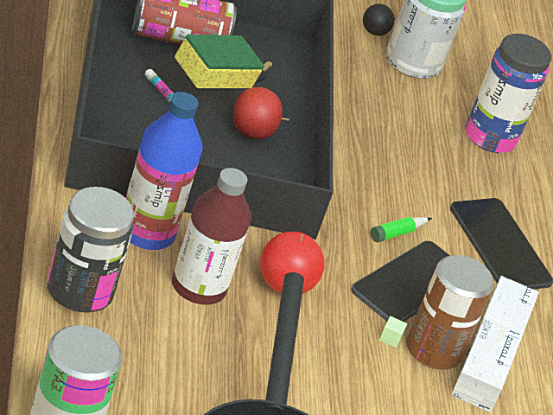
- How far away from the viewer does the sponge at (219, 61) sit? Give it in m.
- 2.44 m.
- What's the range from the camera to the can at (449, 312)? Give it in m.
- 2.23 m.
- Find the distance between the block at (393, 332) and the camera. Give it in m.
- 2.29 m.
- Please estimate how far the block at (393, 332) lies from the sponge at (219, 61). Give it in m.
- 0.40 m.
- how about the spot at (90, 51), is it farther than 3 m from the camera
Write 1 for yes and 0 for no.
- 0
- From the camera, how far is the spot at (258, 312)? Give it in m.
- 2.29 m.
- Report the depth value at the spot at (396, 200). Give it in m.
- 2.50 m.
